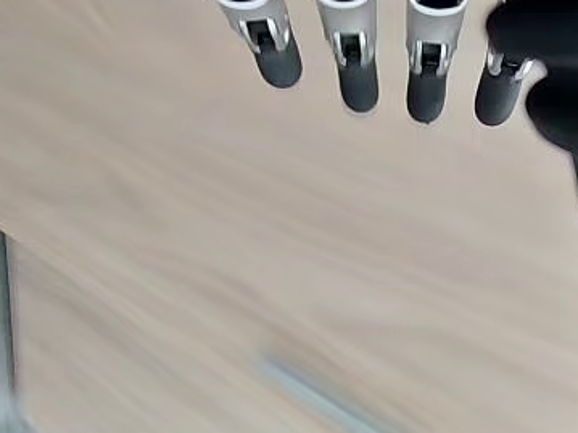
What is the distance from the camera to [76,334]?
64.2cm

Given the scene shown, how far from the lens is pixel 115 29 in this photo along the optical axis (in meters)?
0.47

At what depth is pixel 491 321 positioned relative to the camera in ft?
0.95

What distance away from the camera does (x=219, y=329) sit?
471 millimetres

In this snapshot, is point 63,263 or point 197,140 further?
point 63,263

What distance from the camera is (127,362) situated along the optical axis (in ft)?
1.90

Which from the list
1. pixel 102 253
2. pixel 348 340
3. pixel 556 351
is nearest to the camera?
pixel 556 351

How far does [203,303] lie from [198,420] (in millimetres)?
130

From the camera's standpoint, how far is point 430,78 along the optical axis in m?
0.17

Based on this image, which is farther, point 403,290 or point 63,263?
point 63,263

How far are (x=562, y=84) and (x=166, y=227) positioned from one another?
1.485 ft

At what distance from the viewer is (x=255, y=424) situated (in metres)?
0.47

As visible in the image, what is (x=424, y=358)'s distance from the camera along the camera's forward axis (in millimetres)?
330

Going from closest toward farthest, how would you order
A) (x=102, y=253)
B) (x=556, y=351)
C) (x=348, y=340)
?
(x=556, y=351) < (x=348, y=340) < (x=102, y=253)

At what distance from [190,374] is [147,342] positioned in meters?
0.06

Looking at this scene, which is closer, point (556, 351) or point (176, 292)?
point (556, 351)

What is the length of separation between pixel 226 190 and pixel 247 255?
2.18 inches

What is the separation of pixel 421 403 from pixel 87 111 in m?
0.40

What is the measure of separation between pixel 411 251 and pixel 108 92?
31.8 cm

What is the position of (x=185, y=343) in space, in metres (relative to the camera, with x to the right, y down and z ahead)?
(-0.095, 0.122, 0.506)

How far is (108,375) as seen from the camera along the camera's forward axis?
2.000 ft

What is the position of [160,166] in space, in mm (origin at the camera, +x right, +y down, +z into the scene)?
(-109, -43, 475)

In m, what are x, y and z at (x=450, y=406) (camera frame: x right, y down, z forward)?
(0.108, 0.129, 0.323)
